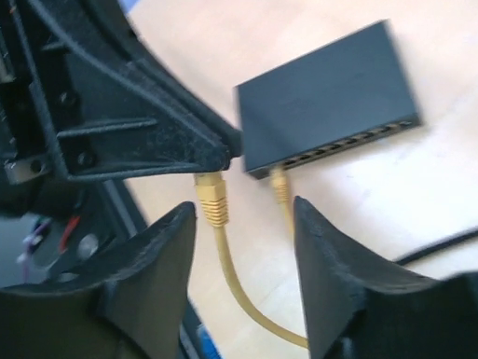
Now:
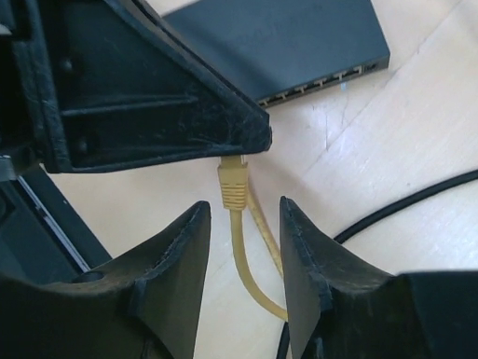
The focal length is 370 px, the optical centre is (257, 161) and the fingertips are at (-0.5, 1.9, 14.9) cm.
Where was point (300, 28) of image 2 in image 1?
[342, 92]
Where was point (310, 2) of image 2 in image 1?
[351, 72]
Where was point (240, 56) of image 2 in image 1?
[291, 117]
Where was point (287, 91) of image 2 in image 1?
[330, 145]
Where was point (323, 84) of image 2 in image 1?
[364, 139]
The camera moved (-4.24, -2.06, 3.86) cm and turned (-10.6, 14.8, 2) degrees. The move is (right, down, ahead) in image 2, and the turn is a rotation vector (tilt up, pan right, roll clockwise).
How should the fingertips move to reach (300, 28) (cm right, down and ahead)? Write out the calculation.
Same point in image 1: (342, 92)
Lens distortion: small
Without the rotation = (342, 92) rotated by (10.6, -14.8, -2) degrees = (243, 19)
Shift in x = 243 - 300 = -57 px
Pixels from centre = 243 - 257 = -14 px
Depth = (focal length * move right - pixels from centre * move ahead) / shift = (370 * (-4.24) - (-14) * 3.86) / (-57) = (-1568.8 - (-54.04)) / (-57) = -1514.76 / (-57) = 26.6 cm
Right of the camera = (x - centre x) * depth / focal length = (300 - 257) * 26.6 / 370 = 3.1 cm
Down from the camera = (y - centre y) * depth / focal length = (28 - 161) * 26.6 / 370 = -9.6 cm
Offset = (right, down, depth) - fingertips = (3.1, -9.6, 26.6) - (-0.5, 1.9, 14.9) = (3.6, -11.5, 11.7) cm
Between the fingers? no
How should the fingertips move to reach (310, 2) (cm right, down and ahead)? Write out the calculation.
Same point in image 1: (351, 72)
Lens distortion: small
Without the rotation = (351, 72) rotated by (10.6, -14.8, -2) degrees = (252, -3)
Shift in x = 252 - 310 = -58 px
Pixels from centre = 252 - 257 = -5 px
Depth = (focal length * move right - pixels from centre * move ahead) / shift = (370 * (-4.24) - (-5) * 3.86) / (-58) = (-1568.8 - (-19.3)) / (-58) = -1549.5 / (-58) = 26.7 cm
Right of the camera = (x - centre x) * depth / focal length = (310 - 257) * 26.7 / 370 = 3.8 cm
Down from the camera = (y - centre y) * depth / focal length = (2 - 161) * 26.7 / 370 = -11.5 cm
Offset = (right, down, depth) - fingertips = (3.8, -11.5, 26.7) - (-0.5, 1.9, 14.9) = (4.3, -13.4, 11.8) cm
Between the fingers? no
